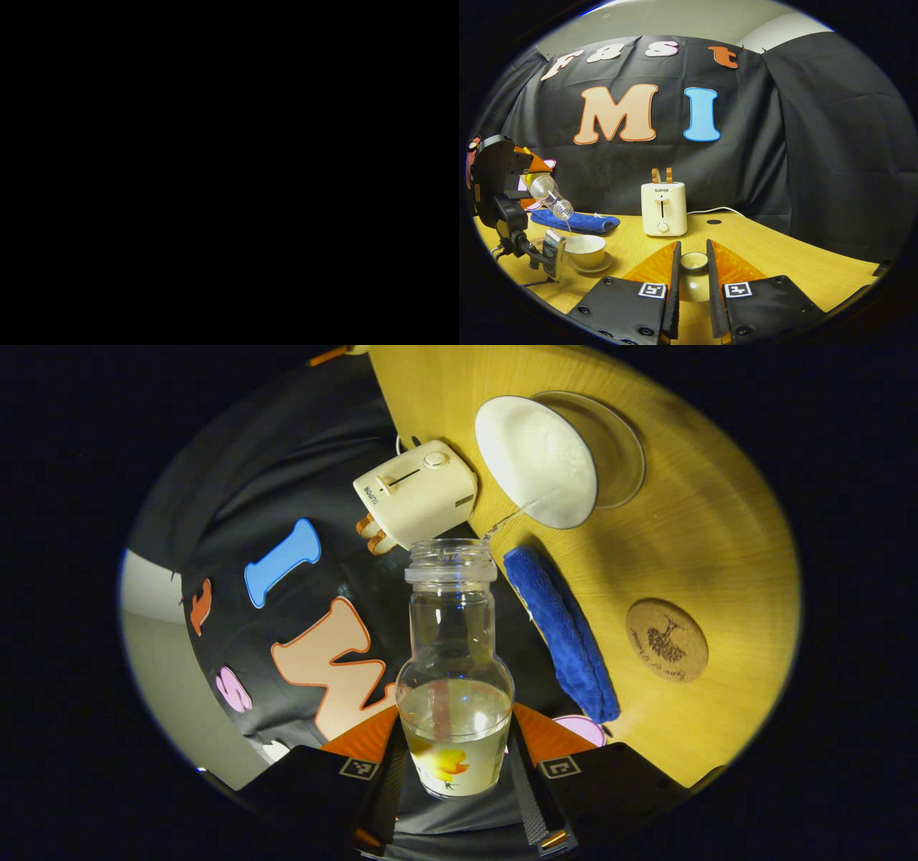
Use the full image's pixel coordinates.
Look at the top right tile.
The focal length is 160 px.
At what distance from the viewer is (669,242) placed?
15.36 inches

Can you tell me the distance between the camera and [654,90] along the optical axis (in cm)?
65.4

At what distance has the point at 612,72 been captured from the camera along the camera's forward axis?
591mm

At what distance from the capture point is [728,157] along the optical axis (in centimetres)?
73.7

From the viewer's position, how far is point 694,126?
71.2 centimetres

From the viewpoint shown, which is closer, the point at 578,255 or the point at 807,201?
the point at 578,255

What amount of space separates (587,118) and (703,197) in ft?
2.37

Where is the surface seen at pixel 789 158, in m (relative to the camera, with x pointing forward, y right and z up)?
(0.729, 0.576, 0.092)

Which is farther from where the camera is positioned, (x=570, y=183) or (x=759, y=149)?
(x=759, y=149)

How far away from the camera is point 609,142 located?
62.3 centimetres

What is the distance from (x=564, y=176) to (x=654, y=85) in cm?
70.1

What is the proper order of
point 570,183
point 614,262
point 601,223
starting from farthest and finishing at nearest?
point 570,183 → point 601,223 → point 614,262

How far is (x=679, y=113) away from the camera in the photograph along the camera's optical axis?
2.284ft

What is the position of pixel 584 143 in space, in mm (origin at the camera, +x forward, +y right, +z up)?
(589, -494, 157)

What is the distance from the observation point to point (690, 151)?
72.8 cm

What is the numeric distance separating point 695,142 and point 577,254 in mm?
681

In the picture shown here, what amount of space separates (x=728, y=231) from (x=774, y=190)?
0.48m
